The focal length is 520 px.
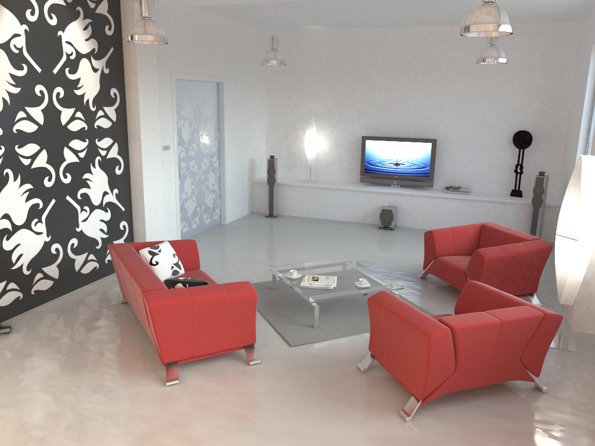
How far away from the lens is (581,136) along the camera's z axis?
23.7ft

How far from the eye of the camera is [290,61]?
33.0 ft

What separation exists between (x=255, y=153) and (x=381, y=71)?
2.85m

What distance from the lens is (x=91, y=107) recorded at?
5958 mm

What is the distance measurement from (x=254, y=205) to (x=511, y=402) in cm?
710

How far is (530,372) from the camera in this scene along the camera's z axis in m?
3.97

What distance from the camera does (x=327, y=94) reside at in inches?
391

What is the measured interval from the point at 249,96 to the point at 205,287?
621 cm

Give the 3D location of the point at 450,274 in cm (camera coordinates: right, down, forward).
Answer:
(175, 59, 593)

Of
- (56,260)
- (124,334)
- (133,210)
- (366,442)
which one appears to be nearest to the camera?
(366,442)

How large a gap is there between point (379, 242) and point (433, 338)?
489cm

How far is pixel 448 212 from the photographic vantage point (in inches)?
354

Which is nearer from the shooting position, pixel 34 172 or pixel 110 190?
pixel 34 172

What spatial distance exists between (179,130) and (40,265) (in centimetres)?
310

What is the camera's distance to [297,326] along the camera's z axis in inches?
202

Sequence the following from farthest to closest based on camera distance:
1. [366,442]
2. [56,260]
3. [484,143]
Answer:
[484,143], [56,260], [366,442]

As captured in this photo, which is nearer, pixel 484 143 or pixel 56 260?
pixel 56 260

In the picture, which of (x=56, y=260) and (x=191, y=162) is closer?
(x=56, y=260)

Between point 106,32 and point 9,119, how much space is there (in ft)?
5.66

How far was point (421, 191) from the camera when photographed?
924cm

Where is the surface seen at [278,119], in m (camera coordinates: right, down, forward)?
(-0.38, -2.09, 10.39)

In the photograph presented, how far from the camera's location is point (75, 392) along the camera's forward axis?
12.9 ft

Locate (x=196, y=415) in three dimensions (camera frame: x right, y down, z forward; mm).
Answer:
(-724, 1375, 3679)
